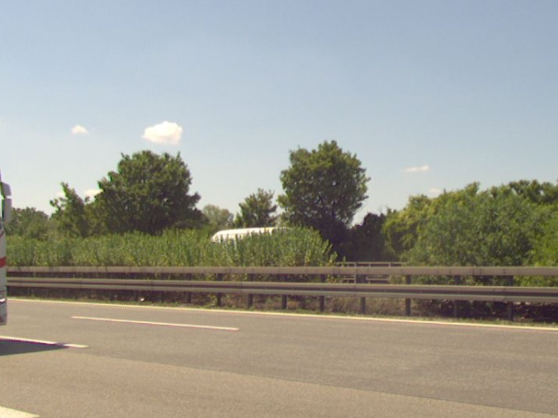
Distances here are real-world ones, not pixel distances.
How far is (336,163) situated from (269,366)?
3822 cm

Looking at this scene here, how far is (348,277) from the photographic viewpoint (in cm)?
2015

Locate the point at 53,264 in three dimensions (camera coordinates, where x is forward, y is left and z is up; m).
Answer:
(29.79, 8.14, -1.96)

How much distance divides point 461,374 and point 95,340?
7.86 metres

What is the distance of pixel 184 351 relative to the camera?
517 inches

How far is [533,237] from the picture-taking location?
1792 centimetres

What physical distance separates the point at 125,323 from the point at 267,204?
37.5 metres

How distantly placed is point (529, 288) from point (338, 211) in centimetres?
3382

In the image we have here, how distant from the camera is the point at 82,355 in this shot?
1301 centimetres

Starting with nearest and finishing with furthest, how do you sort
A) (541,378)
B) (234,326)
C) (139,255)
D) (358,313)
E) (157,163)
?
(541,378) → (234,326) → (358,313) → (139,255) → (157,163)

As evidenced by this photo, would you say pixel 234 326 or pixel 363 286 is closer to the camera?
pixel 234 326

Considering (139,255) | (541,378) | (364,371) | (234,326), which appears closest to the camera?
(541,378)

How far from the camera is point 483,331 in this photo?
15724 mm

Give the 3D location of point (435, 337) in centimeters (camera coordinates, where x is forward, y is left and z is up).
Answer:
(1459, -279, -224)

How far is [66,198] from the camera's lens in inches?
2773

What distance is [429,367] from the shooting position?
10.8m

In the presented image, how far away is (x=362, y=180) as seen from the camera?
5078 centimetres

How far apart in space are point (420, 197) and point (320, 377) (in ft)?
127

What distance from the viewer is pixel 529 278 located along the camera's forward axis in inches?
679

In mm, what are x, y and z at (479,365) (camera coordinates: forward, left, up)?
(10828, -2667, -2035)

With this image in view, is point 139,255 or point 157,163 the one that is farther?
point 157,163

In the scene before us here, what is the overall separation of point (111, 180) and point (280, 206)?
16686 millimetres
